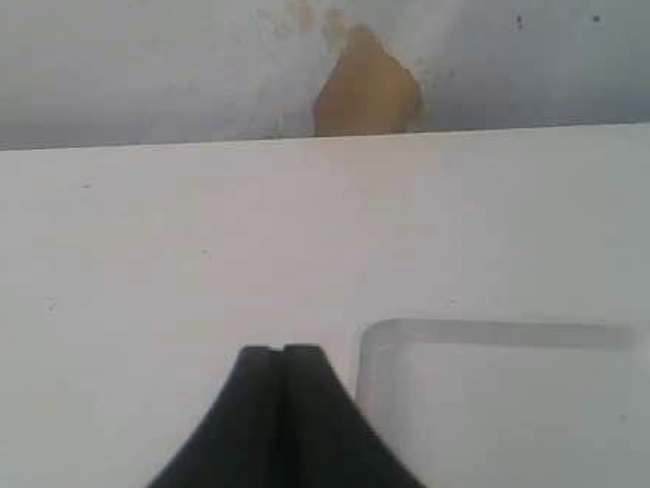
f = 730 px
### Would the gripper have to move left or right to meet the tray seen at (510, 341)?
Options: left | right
right

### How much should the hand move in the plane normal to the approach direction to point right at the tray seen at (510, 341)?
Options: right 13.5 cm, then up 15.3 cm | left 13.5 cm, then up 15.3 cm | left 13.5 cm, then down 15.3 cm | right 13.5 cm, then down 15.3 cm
right 13.5 cm, then down 15.3 cm

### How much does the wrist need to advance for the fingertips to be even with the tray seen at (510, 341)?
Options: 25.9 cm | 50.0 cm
25.9 cm

